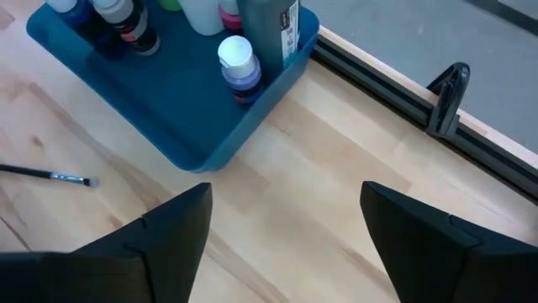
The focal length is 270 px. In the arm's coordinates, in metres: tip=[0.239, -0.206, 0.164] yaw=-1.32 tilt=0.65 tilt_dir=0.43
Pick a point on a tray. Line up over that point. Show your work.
Tray: at (165, 88)
Going straight down, the gripper lands at: (301, 215)
Offset right in the image ≈ -0.155 m
Offset up in the image ≈ 0.146 m
Image right, in the arm's axes = (cos(yaw), sin(yaw)) = (cos(-1.32), sin(-1.32)) = (0.248, -0.969)
Image up, in the arm's axes = (-sin(yaw), cos(yaw)) = (0.969, 0.248)
Move = offset right · image right + offset up · image up = -0.155 · (0.248, -0.969) + 0.146 · (0.969, 0.248) = (0.103, 0.186) m
Target = tip + move = (0.239, -0.206) + (0.103, 0.186) = (0.342, -0.020) m
Distance to move = √(0.103² + 0.186²) = 0.213 m
Lined up to begin with (within 0.02 m)? 0.213 ≥ 0.02, so no
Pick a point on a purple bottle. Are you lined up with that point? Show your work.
Purple bottle: at (241, 70)
Going straight down, the gripper lands at: (301, 215)
Offset right in the image ≈ -0.041 m
Offset up in the image ≈ 0.109 m
Image right, in the arm's axes = (cos(yaw), sin(yaw)) = (cos(-1.32), sin(-1.32)) = (0.248, -0.969)
Image up, in the arm's axes = (-sin(yaw), cos(yaw)) = (0.969, 0.248)
Move = offset right · image right + offset up · image up = -0.041 · (0.248, -0.969) + 0.109 · (0.969, 0.248) = (0.095, 0.067) m
Target = tip + move = (0.239, -0.206) + (0.095, 0.067) = (0.334, -0.139) m
Distance to move = √(0.095² + 0.067²) = 0.116 m
Lined up (within 0.02 m)? 0.116 ≥ 0.02, so no
